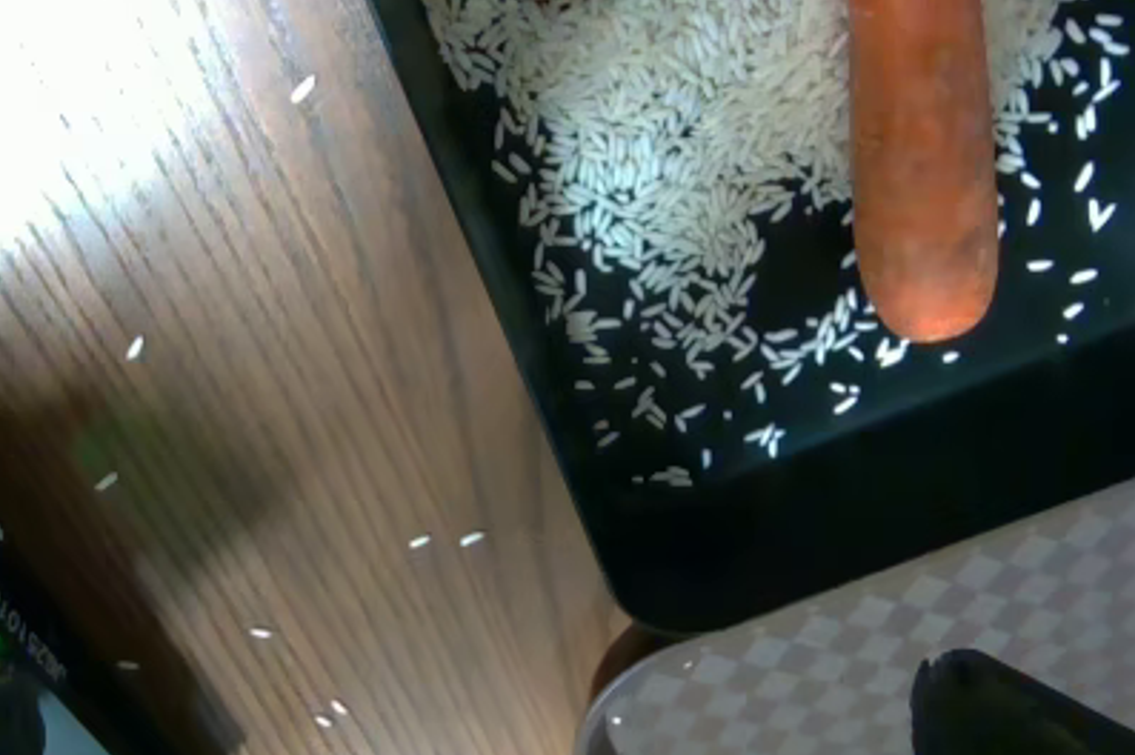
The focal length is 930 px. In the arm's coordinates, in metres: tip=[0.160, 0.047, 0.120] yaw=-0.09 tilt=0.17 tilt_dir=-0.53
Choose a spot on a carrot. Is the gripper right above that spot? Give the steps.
Carrot: at (924, 204)
Where the gripper would land: (385, 230)
Offset right in the picture ≈ 0.108 m
Offset up in the picture ≈ 0.014 m
Picture right, in the arm's axes = (cos(yaw), sin(yaw)) = (cos(-0.09), sin(-0.09)) = (0.996, -0.090)
Picture up, in the arm's axes = (-sin(yaw), cos(yaw)) = (0.090, 0.996)
Move = offset right × picture right + offset up × picture up = 0.108 × (0.996, -0.090) + 0.014 × (0.090, 0.996) = (0.109, 0.004) m
Target = tip + move = (0.160, 0.047) + (0.109, 0.004) = (0.269, 0.051) m
Length of the move = √(0.109² + 0.004²) = 0.109 m
Lined up (within 0.02 m)? 0.109 ≥ 0.02, so no
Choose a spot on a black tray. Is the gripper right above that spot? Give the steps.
Black tray: at (976, 441)
Where the gripper would land: (385, 230)
Offset right in the picture ≈ 0.152 m
Offset up in the picture ≈ -0.060 m
Picture right, in the arm's axes = (cos(yaw), sin(yaw)) = (cos(-0.09), sin(-0.09)) = (0.996, -0.090)
Picture up, in the arm's axes = (-sin(yaw), cos(yaw)) = (0.090, 0.996)
Move = offset right × picture right + offset up × picture up = 0.152 × (0.996, -0.090) + (-0.060) × (0.090, 0.996) = (0.146, -0.073) m
Target = tip + move = (0.160, 0.047) + (0.146, -0.073) = (0.306, -0.026) m
Length of the move = √(0.146² + (-0.073)²) = 0.163 m
Lined up (within 0.02 m)? 0.163 ≥ 0.02, so no
